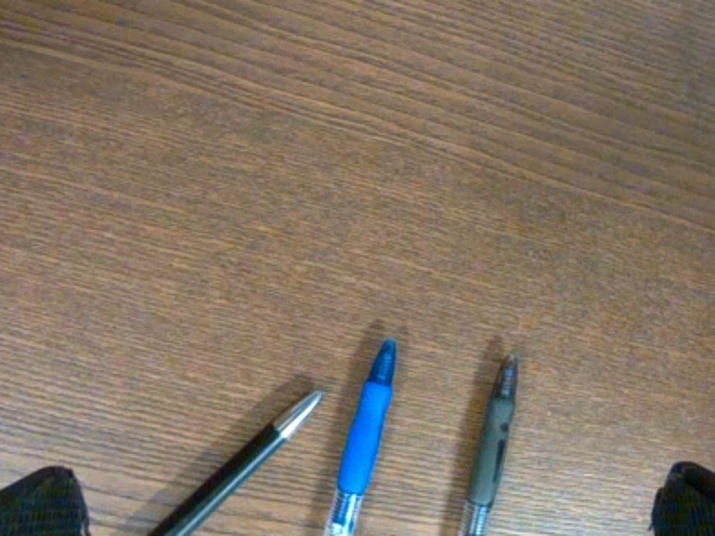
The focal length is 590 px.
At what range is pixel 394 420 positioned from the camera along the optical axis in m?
0.22

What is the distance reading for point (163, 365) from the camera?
0.713ft

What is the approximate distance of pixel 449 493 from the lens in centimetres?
22.4

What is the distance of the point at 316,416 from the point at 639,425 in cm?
13.0

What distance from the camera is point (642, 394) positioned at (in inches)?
9.22

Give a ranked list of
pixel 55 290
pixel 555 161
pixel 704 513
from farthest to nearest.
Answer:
pixel 555 161 > pixel 55 290 > pixel 704 513

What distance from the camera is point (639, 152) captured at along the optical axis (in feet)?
0.79

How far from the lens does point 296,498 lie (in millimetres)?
219

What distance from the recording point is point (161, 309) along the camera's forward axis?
0.22 metres

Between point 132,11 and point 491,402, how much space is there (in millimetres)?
198

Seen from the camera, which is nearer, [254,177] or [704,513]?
[704,513]

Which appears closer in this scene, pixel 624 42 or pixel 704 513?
pixel 704 513

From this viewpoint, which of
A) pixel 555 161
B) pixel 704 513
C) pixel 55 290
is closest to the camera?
pixel 704 513

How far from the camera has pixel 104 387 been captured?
0.706ft

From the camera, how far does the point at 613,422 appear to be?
0.23m

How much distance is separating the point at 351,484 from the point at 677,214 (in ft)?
0.56

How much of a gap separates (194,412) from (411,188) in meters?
0.12

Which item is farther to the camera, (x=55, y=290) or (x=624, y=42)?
(x=624, y=42)

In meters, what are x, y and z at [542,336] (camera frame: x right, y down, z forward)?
(0.073, 0.027, 0.232)

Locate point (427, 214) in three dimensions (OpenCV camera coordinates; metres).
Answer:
(0.027, -0.021, 0.230)

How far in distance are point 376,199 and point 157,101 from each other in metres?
0.09

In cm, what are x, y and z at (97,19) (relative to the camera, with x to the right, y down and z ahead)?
(-9.5, -9.1, 22.3)

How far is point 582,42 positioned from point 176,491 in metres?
0.24
